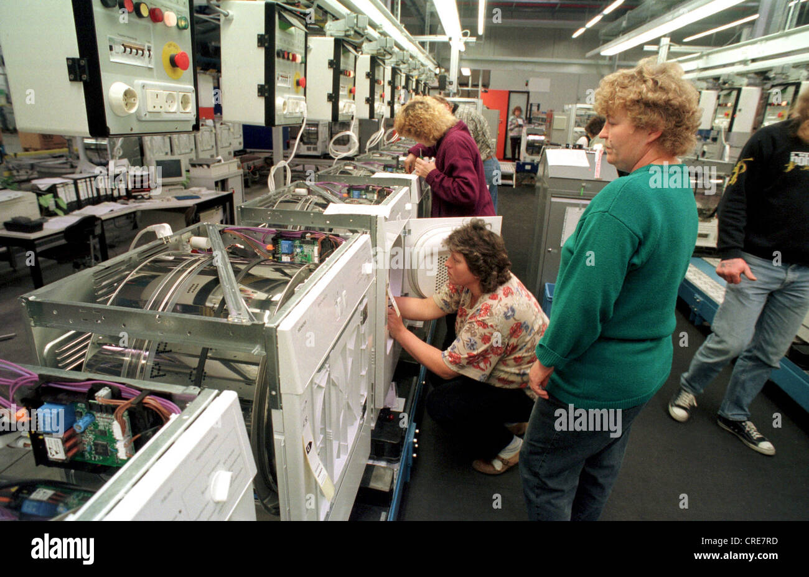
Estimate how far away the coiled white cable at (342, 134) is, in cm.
319.2
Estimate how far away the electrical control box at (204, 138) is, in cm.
547.3
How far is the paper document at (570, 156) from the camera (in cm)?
312.5
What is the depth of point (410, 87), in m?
6.684
